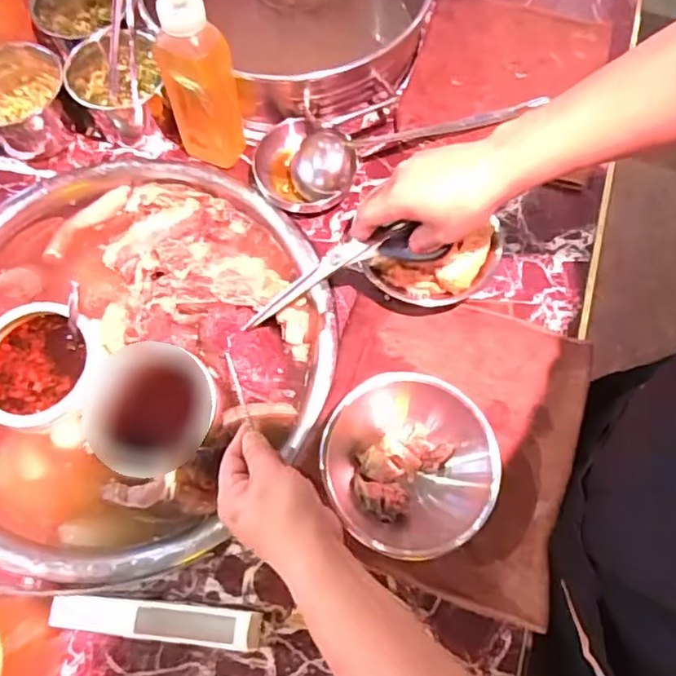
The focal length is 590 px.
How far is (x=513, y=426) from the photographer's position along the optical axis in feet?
1.929

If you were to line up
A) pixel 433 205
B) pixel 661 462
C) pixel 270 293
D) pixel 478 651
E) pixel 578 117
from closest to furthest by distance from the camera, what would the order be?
pixel 661 462, pixel 578 117, pixel 433 205, pixel 478 651, pixel 270 293

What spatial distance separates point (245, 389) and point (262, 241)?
17.3cm

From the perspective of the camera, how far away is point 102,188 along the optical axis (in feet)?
2.237

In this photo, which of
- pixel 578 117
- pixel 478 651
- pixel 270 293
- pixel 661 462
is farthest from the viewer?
pixel 270 293

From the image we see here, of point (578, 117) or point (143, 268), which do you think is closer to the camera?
point (578, 117)

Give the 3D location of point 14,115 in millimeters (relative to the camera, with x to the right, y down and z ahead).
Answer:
(-392, -270, 686)

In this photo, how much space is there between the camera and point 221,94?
591 mm

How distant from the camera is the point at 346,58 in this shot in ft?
2.827

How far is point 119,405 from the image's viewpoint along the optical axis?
22.94 inches

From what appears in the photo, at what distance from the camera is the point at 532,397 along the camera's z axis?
601mm

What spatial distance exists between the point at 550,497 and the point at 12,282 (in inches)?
22.87

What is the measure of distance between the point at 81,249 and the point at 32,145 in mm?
152

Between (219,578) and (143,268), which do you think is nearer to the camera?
(219,578)

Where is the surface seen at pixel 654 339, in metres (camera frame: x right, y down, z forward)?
(0.843, 0.000, 1.612)

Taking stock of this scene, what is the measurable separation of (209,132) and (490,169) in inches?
14.13

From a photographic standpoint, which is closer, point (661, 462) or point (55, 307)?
point (661, 462)

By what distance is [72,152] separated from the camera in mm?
693

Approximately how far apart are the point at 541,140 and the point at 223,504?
14.46 inches

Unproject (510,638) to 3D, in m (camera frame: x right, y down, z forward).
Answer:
(0.147, 0.255, 0.538)

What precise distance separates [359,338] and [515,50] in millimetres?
442

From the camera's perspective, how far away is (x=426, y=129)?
2.187 ft

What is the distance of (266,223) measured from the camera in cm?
66.5
